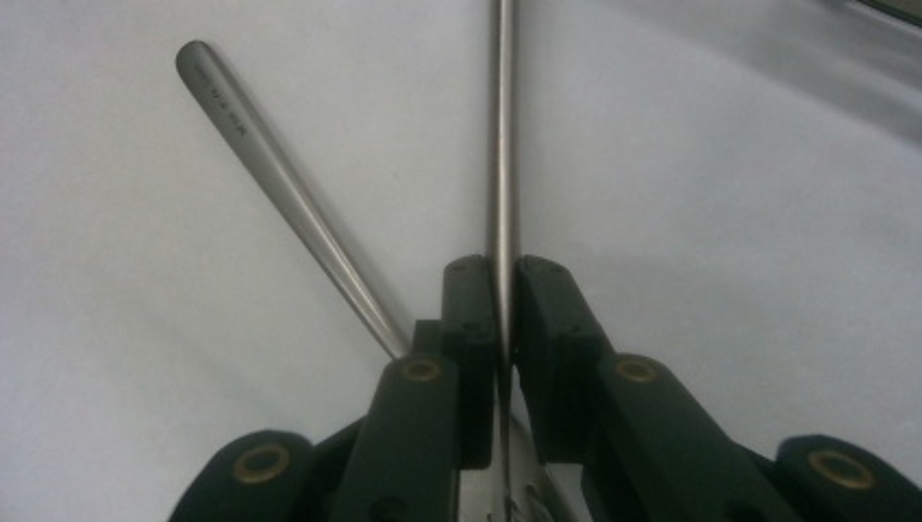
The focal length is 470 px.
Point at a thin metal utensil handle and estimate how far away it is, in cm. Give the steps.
Position in the image: (212, 85)
Endpoints: (279, 210), (308, 190)
Size in the image = sqrt((308 - 279)^2 + (210 - 190)^2) = 35 px
Physical size ≈ 1.0 cm
Depth = focal length * physical size / size in the image = 470 * 1.0 / 35 = 13.4 cm
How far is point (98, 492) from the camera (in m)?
0.138
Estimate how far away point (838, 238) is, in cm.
10.7
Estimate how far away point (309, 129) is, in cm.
13.6
